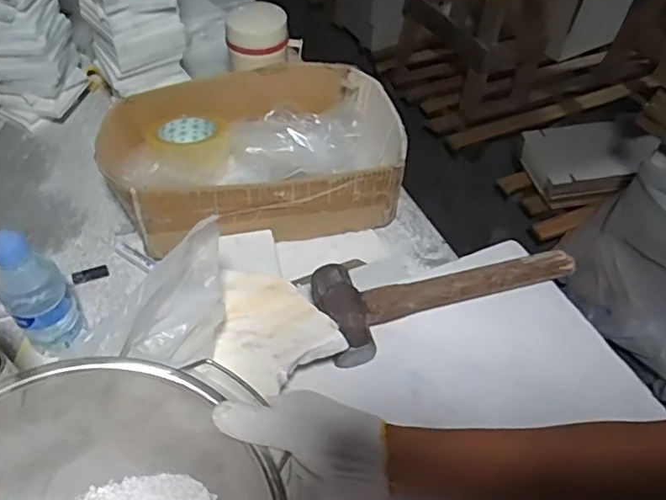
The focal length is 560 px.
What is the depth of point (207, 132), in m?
0.694
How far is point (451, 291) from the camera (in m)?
0.575
